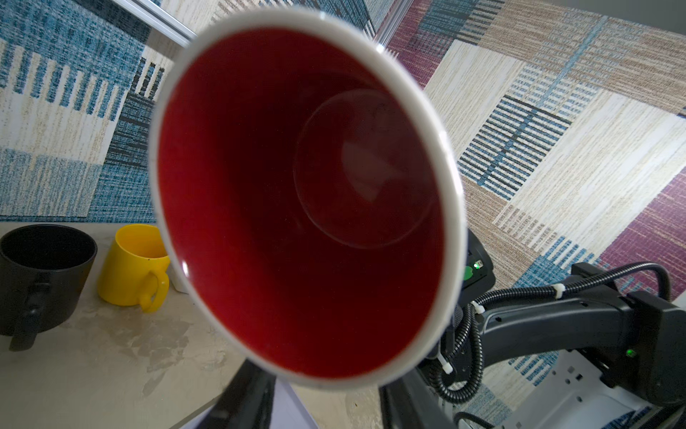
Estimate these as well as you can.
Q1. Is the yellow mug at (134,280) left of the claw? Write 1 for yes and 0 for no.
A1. 1

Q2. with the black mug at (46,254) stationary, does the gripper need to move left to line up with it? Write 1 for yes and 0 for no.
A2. 1

